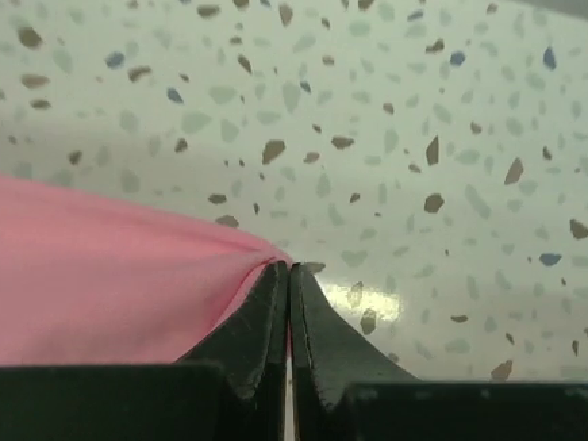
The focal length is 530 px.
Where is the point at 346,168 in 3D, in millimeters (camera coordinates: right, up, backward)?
(43, 43, -440)

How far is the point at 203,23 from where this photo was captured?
1.464 feet

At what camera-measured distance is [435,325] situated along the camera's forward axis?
1.397ft

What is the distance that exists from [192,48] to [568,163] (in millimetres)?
341

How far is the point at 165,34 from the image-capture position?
0.44m

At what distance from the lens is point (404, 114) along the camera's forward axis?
1.492 ft

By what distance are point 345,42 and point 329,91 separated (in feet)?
0.16

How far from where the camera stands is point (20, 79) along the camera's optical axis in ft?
1.37

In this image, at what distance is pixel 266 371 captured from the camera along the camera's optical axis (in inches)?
3.03

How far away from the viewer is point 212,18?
1.470 feet

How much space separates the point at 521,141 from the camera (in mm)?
464

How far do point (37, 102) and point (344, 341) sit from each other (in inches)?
15.98

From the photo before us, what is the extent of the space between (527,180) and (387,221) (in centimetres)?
13.3

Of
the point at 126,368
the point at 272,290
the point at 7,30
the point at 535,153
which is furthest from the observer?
the point at 535,153

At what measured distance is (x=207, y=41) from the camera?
444 mm

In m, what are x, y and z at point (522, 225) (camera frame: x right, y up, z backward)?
(0.194, -0.004, -0.450)

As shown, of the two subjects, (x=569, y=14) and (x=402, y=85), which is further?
(x=569, y=14)

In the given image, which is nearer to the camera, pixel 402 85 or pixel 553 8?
pixel 402 85

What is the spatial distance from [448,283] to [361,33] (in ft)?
0.74

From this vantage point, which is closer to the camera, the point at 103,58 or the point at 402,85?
the point at 103,58

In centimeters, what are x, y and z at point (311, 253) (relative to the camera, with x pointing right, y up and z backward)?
(1.4, -2.6, -42.3)

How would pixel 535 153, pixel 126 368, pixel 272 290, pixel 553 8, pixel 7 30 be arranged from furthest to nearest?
pixel 553 8, pixel 535 153, pixel 7 30, pixel 272 290, pixel 126 368

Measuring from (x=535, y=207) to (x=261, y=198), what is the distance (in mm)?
236
